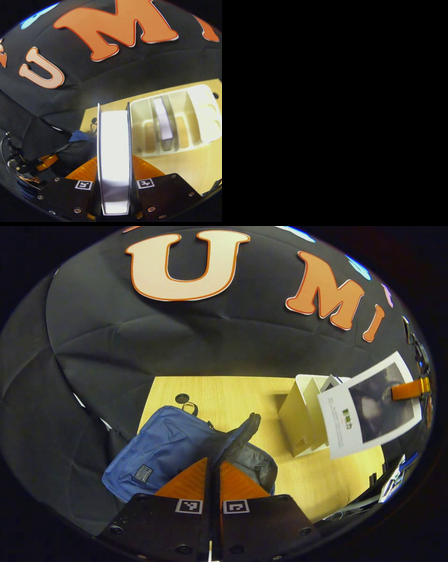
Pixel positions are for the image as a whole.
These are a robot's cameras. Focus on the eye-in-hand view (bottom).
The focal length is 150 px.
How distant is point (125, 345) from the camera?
0.419m

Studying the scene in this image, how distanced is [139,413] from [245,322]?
69.9cm

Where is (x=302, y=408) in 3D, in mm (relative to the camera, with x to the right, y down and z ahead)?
(245, 49, 418)

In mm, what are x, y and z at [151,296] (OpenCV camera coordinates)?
(-196, -319, 305)

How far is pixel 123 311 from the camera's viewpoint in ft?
1.030

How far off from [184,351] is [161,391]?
0.220 m

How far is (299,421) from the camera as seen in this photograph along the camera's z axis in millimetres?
429

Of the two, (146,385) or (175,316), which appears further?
(146,385)

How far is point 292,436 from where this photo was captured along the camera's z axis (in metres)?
0.462

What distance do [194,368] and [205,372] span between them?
0.052 metres

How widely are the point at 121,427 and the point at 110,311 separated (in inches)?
28.45

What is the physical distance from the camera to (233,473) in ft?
0.345

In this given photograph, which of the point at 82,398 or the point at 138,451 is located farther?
the point at 82,398

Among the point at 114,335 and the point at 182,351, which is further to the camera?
the point at 182,351

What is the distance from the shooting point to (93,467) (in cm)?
37.8

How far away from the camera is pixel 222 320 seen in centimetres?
41.9

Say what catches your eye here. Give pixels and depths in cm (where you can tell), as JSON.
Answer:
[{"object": "white bookshelf", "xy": [301, 415], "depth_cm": 42.5}, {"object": "blue schoolbag", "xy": [163, 448], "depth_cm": 31.8}, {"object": "white-covered book", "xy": [371, 405]}, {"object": "wooden table", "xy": [238, 394], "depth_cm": 61.9}]

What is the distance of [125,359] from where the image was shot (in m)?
0.468
